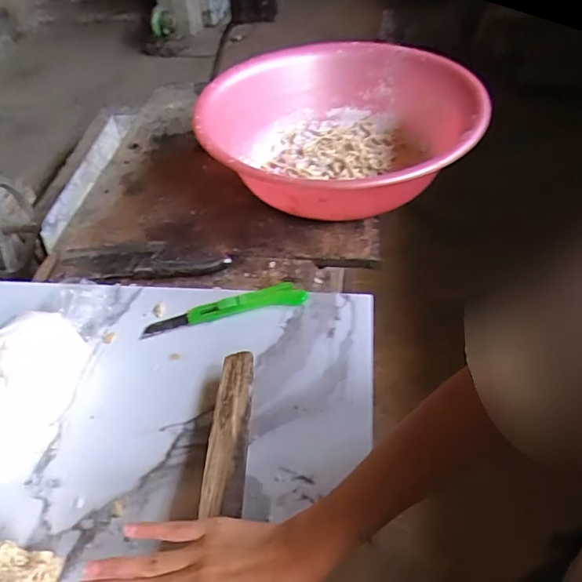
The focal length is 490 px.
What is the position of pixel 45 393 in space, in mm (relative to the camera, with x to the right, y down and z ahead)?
(-252, 105, 501)

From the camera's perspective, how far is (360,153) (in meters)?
0.80

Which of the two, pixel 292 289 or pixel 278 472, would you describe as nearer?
pixel 278 472

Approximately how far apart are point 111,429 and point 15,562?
13.6 cm

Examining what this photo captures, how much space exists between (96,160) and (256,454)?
6.802 ft

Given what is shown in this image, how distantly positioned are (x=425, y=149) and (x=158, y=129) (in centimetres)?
49.2

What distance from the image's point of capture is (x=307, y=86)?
870mm

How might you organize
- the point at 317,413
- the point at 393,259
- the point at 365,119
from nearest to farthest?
the point at 317,413, the point at 393,259, the point at 365,119

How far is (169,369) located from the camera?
0.54 meters

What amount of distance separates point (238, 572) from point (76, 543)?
0.550 feet

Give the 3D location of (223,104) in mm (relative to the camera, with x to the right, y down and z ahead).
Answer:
(-108, -299, 784)

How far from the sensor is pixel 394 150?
0.82 metres

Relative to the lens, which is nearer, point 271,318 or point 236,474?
point 236,474

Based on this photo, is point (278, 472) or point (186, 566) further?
point (278, 472)

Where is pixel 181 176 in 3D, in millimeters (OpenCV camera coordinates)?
(-184, -193, 822)

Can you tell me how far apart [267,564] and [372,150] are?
63.3 cm

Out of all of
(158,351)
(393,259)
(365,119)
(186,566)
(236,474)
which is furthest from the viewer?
(365,119)

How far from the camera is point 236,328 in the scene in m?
0.56

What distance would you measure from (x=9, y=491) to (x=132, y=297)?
24.5 cm

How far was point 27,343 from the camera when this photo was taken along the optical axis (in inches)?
19.17

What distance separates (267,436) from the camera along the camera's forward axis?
47.6 centimetres

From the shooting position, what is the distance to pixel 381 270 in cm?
64.3

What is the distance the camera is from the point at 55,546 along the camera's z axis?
16.62 inches
